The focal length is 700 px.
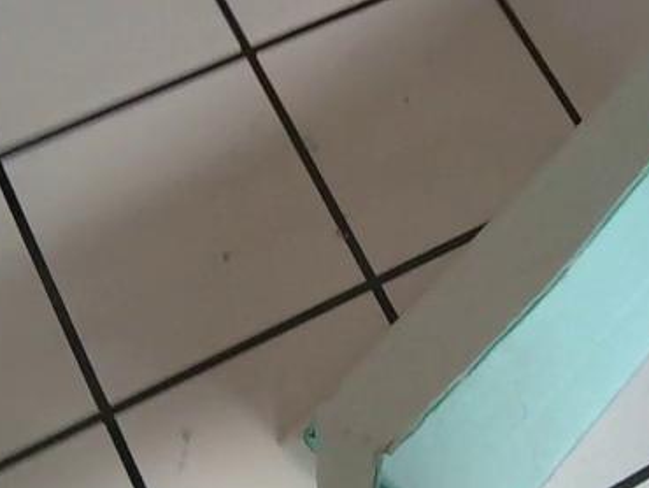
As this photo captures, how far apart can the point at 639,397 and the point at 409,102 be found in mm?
134

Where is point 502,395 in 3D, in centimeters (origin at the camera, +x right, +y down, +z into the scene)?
(3.8, 3.2, 14.4)

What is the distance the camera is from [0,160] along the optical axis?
250mm

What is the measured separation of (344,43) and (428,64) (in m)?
0.033

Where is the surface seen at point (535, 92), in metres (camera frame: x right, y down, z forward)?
(0.081, -0.058, 0.270)

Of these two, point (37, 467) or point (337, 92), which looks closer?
point (37, 467)

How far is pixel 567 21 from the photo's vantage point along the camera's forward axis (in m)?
0.280

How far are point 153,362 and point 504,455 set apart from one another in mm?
128

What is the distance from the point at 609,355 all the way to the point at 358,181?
0.126m

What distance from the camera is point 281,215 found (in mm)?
249

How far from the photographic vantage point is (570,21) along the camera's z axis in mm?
281

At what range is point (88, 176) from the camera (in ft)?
0.819

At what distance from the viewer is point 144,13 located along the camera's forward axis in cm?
27.2

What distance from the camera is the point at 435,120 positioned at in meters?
0.264

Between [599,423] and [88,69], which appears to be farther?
[88,69]

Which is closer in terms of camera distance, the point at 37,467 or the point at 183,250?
the point at 37,467

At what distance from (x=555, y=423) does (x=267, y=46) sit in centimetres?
18.2

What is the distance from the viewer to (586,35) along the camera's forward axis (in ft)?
0.916

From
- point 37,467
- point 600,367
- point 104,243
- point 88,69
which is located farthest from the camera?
point 88,69

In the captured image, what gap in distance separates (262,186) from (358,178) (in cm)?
3.5

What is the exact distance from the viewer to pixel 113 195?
0.248 meters

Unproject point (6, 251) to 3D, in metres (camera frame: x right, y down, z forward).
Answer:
(-0.109, 0.003, 0.239)

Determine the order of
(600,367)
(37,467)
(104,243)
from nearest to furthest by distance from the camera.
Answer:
(600,367)
(37,467)
(104,243)
